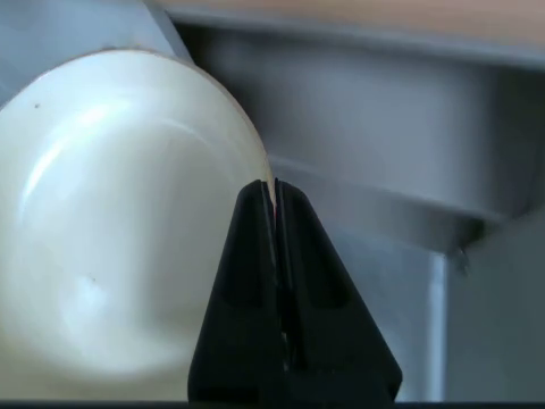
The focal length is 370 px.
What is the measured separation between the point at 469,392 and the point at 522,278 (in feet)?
0.805

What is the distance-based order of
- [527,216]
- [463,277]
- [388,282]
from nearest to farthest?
[527,216] < [463,277] < [388,282]

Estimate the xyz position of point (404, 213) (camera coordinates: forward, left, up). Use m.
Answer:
(0.722, -0.248, -0.016)

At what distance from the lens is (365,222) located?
2.604 feet

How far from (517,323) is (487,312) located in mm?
89

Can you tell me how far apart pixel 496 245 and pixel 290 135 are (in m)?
0.327

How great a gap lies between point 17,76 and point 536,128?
0.727 m

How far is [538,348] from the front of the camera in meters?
0.414

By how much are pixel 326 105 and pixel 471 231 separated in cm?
35.3

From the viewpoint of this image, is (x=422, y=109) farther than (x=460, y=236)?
No

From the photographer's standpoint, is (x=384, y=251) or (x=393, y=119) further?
(x=384, y=251)

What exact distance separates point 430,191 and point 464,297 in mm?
239

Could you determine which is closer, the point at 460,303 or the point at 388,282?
the point at 460,303

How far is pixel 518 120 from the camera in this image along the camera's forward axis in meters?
0.454

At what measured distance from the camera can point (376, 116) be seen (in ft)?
1.679

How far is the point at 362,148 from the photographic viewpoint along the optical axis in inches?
20.62

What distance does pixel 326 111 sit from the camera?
1.708ft

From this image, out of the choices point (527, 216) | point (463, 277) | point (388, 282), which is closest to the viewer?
point (527, 216)

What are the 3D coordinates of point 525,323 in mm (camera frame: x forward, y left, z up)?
(444, -288, -136)

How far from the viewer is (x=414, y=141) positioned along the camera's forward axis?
1.688 ft

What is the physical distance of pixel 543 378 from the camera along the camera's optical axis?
0.400 m

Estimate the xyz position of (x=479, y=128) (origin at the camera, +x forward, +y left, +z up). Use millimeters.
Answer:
(489, -262, 96)

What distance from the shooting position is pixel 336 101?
516mm
